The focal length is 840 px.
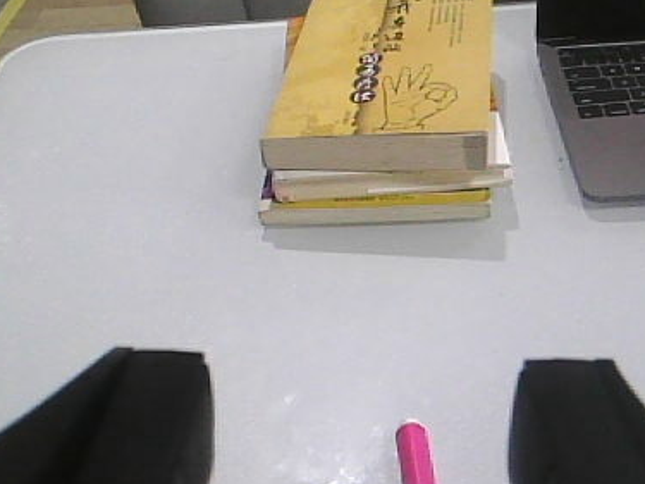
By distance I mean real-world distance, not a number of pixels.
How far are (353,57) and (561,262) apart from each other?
208 millimetres

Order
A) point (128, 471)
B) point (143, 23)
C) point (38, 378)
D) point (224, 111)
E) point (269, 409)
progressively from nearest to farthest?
1. point (128, 471)
2. point (269, 409)
3. point (38, 378)
4. point (224, 111)
5. point (143, 23)

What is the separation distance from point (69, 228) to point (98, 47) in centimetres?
25.9

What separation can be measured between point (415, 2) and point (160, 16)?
38.5cm

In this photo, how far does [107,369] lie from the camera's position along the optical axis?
10.6 cm

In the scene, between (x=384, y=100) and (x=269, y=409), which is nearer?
(x=269, y=409)

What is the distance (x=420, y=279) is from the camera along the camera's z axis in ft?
1.681

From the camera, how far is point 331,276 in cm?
52.3

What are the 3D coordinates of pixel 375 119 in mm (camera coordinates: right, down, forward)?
(34, -77, 530)

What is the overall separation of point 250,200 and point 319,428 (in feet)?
0.657

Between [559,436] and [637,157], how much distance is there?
0.513m

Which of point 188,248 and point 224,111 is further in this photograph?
point 224,111

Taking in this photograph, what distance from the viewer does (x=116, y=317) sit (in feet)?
1.694

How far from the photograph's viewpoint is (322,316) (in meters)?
0.498

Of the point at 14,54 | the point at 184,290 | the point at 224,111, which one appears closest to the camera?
the point at 184,290

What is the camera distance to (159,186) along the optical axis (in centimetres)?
61.2

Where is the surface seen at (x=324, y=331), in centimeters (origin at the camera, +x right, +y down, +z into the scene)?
(0.1, 5.2, 48.9)

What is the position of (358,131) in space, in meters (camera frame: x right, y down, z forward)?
(0.023, -0.069, 0.523)

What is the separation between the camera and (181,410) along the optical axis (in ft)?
0.332

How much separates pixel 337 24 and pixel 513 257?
0.235 m

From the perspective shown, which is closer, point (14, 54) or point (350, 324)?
point (350, 324)

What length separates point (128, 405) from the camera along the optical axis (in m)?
0.102

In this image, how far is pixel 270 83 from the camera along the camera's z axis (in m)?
0.702
